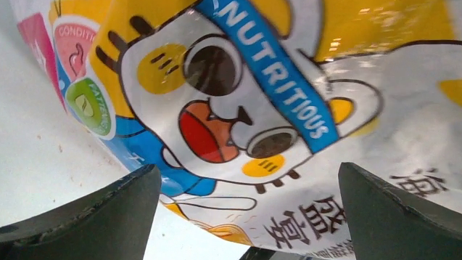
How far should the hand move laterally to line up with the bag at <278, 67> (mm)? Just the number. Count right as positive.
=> +12
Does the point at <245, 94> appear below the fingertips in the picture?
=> no
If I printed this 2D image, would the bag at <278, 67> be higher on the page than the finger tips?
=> yes
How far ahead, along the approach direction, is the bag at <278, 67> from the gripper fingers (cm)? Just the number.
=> 1.8
